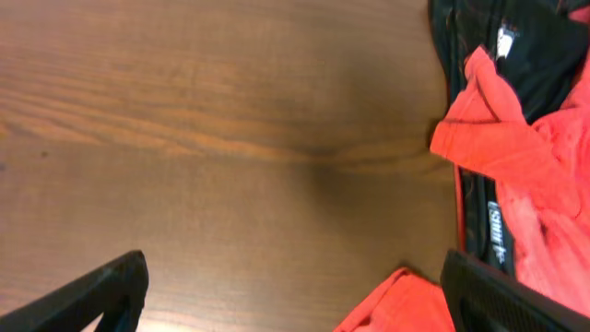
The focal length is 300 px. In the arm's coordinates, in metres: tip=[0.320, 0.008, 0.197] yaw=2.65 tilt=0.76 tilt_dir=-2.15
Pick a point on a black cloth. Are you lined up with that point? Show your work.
Black cloth: at (541, 61)
Where the gripper would land if lowered vertically: (274, 269)
Offset right in the image ≈ 0.300 m
Offset up in the image ≈ 0.231 m
Image right, in the arm's axes = (cos(yaw), sin(yaw)) = (cos(2.65), sin(2.65)) = (-0.882, 0.472)
Image up, in the arm's axes = (-sin(yaw), cos(yaw)) = (-0.472, -0.882)
Move = offset right × image right + offset up × image up = 0.300 × (-0.882, 0.472) + 0.231 × (-0.472, -0.882) = (-0.374, -0.062) m
Goal = tip + move = (0.320, 0.008) + (-0.374, -0.062) = (-0.054, -0.054) m
Distance to move = √((-0.374)² + (-0.062)²) = 0.379 m
Lined up (within 0.02 m)? 0.379 ≥ 0.02, so no
